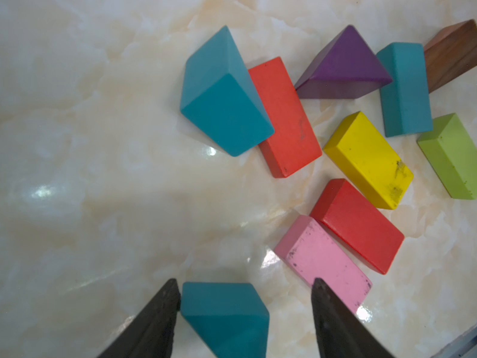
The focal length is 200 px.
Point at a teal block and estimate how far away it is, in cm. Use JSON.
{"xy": [222, 104], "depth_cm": 9.1}
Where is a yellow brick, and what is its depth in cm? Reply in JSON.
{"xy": [358, 149], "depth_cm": 12.6}
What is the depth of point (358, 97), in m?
0.139
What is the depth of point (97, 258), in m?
0.101
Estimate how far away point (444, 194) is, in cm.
17.0
